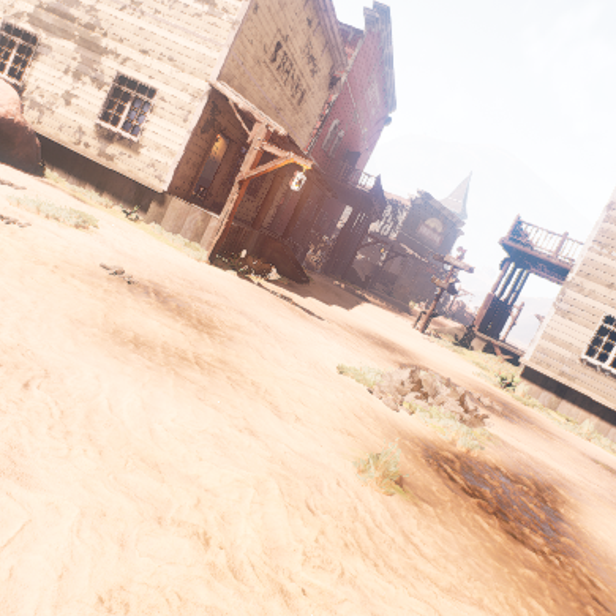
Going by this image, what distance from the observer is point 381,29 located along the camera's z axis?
2478 cm

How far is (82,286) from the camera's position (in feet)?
18.9

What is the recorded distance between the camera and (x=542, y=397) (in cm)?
1587

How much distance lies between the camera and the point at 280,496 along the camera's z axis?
3332 millimetres

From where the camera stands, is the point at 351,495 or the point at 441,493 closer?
the point at 351,495

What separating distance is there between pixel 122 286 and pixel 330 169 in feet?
80.3

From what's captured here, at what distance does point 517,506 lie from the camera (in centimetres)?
546

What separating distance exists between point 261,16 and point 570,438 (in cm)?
1330

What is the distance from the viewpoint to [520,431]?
32.6 feet

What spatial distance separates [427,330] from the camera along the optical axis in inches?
885

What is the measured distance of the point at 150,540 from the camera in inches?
95.9

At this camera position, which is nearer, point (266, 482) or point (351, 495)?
point (266, 482)

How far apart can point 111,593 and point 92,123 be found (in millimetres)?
14004

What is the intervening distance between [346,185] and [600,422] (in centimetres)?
1651

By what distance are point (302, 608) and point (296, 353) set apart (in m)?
5.10

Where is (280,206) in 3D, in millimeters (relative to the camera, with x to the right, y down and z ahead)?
(-1380, -5029, 24345)

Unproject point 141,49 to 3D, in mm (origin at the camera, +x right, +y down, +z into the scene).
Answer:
(-4485, -6955, 13110)

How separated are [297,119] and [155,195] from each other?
8.80 meters

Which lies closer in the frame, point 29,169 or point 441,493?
point 441,493

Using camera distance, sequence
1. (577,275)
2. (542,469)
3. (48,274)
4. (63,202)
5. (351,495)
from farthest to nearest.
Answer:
(577,275), (63,202), (542,469), (48,274), (351,495)

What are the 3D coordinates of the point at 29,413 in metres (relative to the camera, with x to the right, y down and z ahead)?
(-1.60, 0.59, 2.90)

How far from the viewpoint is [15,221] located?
23.0 ft

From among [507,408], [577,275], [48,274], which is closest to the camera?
[48,274]
